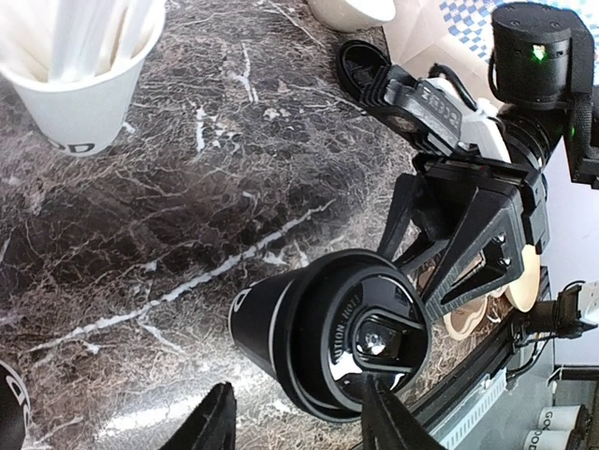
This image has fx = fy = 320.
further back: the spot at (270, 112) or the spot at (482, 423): the spot at (482, 423)
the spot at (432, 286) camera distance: 159 mm
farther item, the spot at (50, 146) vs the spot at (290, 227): the spot at (290, 227)
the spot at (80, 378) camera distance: 167 mm
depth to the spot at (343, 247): 295 mm
